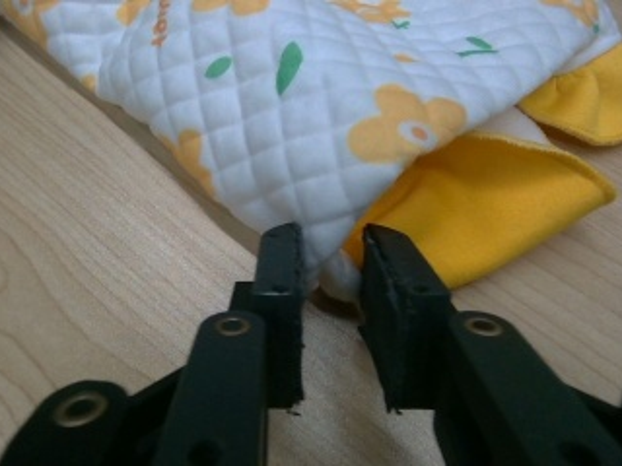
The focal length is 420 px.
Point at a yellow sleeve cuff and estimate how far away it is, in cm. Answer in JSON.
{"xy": [609, 101], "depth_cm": 14.5}
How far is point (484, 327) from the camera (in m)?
0.070
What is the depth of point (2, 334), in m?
0.106
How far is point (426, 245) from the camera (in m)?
0.104
